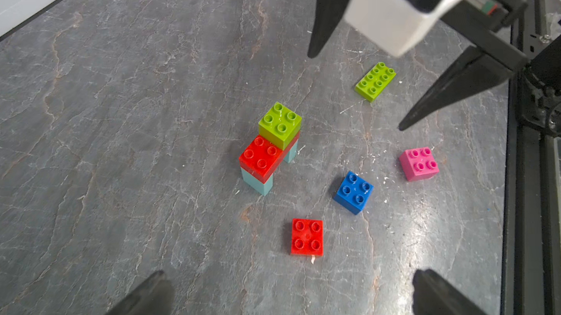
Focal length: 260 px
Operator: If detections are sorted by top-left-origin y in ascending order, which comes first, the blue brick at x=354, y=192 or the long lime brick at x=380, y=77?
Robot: the long lime brick
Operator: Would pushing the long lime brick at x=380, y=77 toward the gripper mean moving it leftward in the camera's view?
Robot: yes
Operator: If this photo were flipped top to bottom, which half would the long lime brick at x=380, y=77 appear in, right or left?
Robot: right
